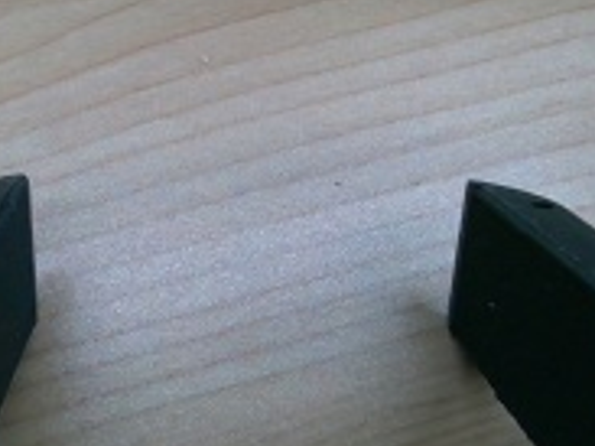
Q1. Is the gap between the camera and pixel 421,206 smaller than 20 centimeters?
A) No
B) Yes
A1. B) Yes

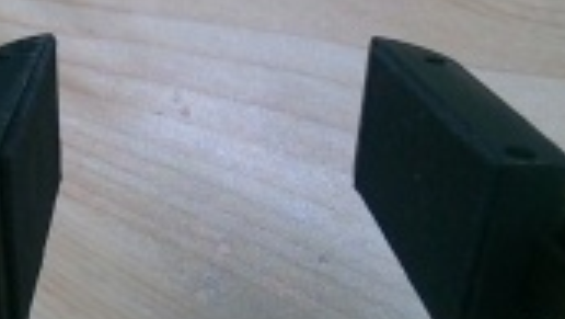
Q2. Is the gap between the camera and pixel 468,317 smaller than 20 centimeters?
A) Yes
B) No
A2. A) Yes

